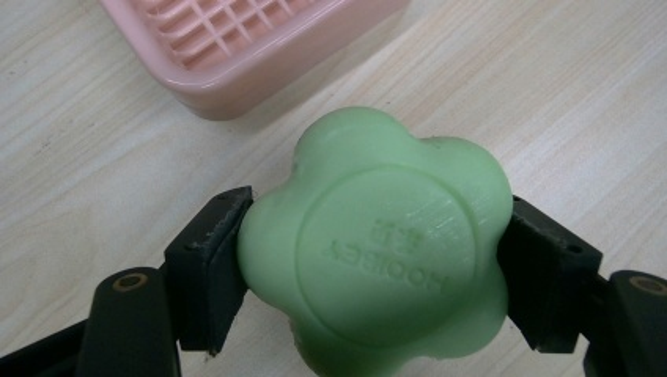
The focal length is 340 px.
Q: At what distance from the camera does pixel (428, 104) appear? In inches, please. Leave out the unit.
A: 6.1
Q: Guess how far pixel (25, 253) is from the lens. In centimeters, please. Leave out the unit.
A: 14.3
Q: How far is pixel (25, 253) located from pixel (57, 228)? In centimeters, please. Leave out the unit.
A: 1.6
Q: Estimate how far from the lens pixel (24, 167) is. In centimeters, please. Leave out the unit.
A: 14.4
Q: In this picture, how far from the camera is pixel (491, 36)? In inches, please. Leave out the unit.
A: 6.2
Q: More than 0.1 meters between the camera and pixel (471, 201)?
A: no
